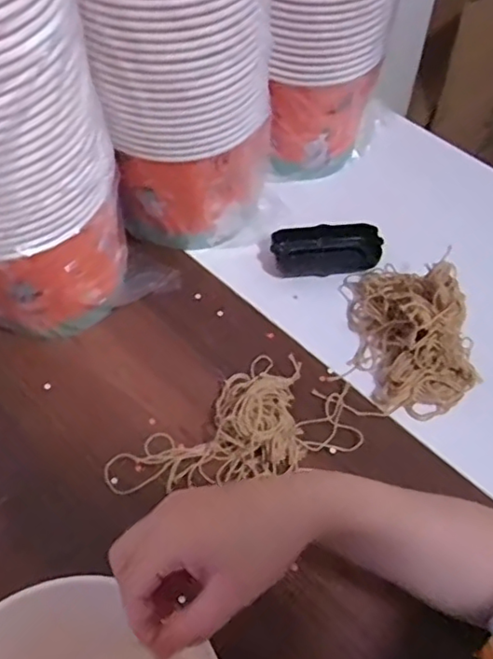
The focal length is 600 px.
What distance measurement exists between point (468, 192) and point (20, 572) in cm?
66.3

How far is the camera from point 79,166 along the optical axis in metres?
0.453

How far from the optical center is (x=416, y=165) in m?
0.794

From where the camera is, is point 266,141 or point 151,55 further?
point 266,141

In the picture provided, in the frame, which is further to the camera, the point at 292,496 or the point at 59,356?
the point at 59,356

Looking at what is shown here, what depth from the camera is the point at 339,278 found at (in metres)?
0.630

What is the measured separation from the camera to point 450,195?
31.14 inches

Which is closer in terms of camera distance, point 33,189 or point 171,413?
point 33,189

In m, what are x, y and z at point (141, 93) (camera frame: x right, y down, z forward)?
(-0.081, -0.182, 0.481)

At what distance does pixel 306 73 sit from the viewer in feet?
1.930

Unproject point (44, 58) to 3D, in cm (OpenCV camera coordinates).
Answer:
(-12.0, -16.0, 37.2)

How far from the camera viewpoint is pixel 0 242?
17.64 inches

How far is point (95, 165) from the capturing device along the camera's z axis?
473 millimetres

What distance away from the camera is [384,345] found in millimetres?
576

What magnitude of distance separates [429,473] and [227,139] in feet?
1.108

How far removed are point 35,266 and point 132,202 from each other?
156mm

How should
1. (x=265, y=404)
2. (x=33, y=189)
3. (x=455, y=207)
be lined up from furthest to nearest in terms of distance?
(x=455, y=207) > (x=265, y=404) > (x=33, y=189)

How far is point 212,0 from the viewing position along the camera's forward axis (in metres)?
0.432

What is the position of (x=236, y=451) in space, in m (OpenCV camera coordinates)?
(-0.009, 0.105, 0.514)

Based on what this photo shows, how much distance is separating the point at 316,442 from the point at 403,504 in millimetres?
184

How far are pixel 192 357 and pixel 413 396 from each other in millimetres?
212

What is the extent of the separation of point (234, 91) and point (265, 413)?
26.6 centimetres

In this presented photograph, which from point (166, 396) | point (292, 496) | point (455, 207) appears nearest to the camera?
point (292, 496)
